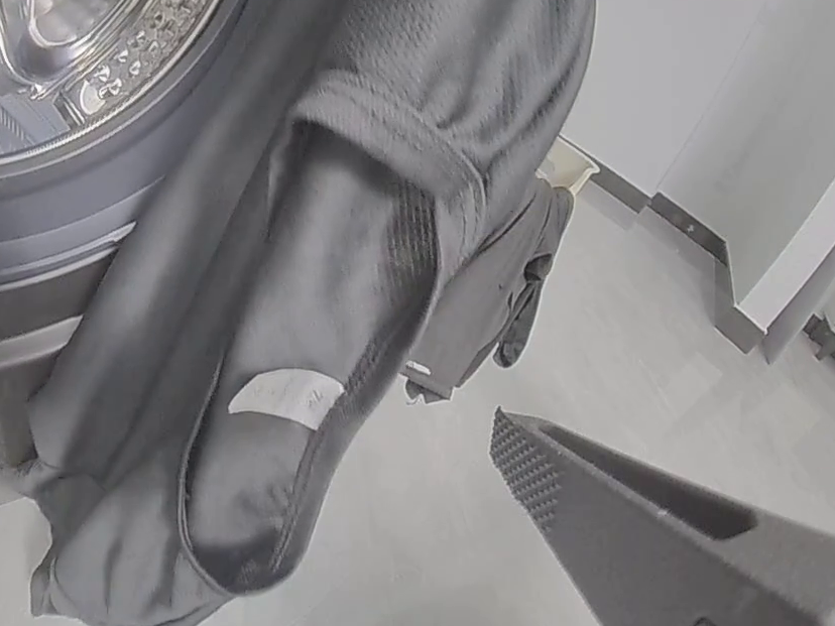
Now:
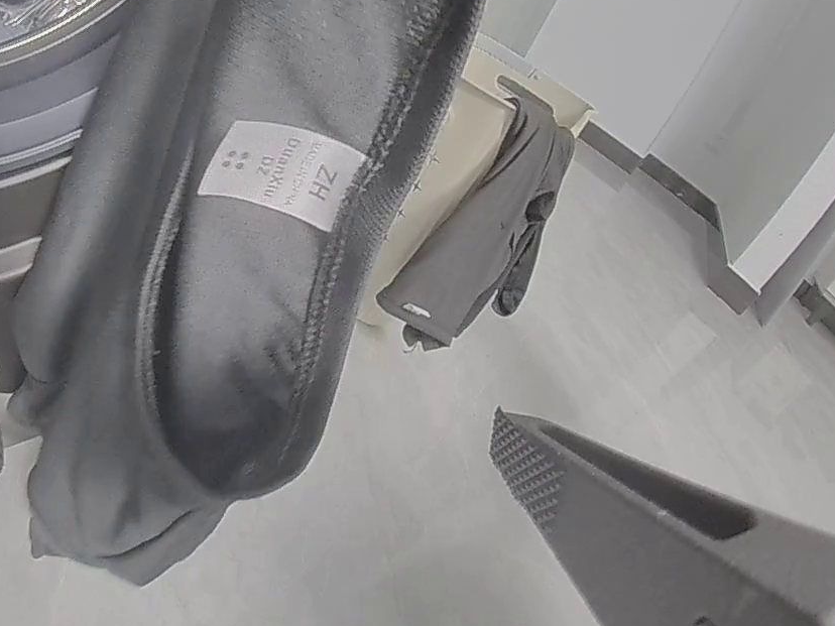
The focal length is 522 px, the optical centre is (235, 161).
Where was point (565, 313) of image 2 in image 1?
[568, 360]
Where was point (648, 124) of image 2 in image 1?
[656, 165]
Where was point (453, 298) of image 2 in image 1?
[454, 356]
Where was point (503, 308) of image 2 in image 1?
[504, 360]
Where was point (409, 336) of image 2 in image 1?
[412, 390]
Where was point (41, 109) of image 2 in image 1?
[79, 217]
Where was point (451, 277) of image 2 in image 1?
[452, 336]
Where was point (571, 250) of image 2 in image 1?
[576, 295]
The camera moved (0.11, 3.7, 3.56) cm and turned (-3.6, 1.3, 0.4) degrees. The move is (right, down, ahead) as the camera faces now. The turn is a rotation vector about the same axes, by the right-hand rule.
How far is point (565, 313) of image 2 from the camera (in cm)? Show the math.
Same point in image 1: (568, 360)
Lens distortion: too large to triangulate
Estimated depth ≈ 87.9 cm
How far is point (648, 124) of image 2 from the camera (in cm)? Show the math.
Same point in image 1: (656, 165)
Lens distortion: too large to triangulate
Estimated depth ≈ 189.1 cm
